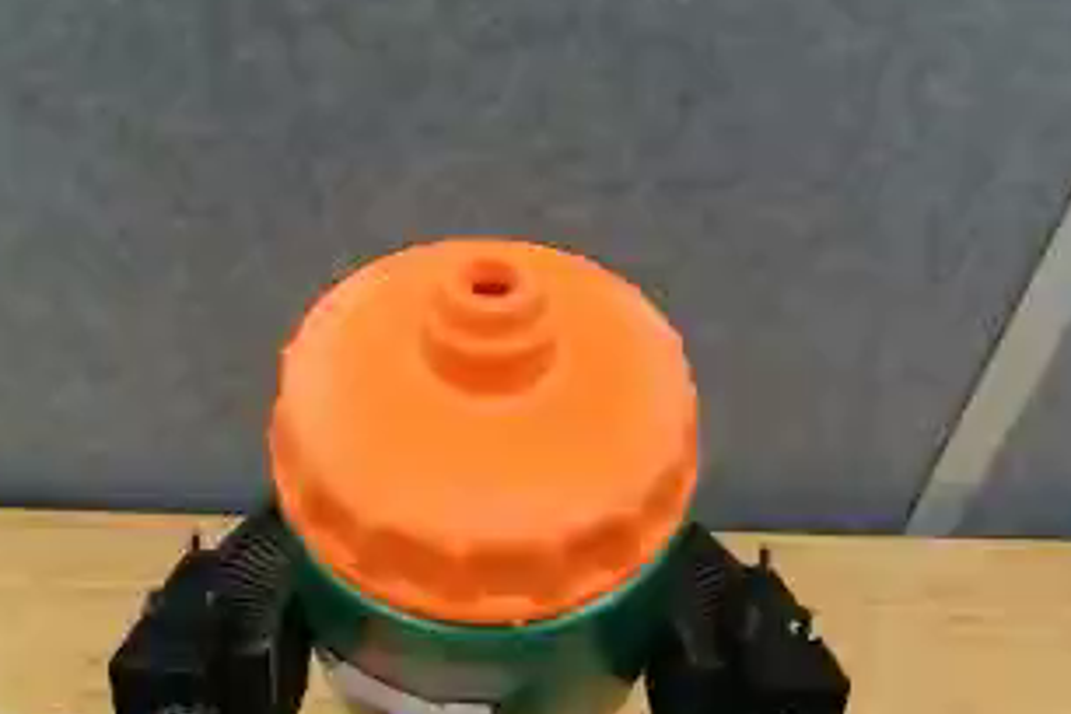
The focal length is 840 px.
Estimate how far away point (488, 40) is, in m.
0.44
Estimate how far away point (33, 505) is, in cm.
67.1
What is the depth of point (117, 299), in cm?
54.9
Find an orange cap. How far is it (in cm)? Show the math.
Pixel: (488, 446)
Endpoints: (271, 432), (694, 432)
Size in pixels = 694 - 271 = 423 px
Physical size ≈ 6.4 cm
Depth = focal length × physical size / size in pixels = 840 × 6.4 / 423 = 12.7 cm
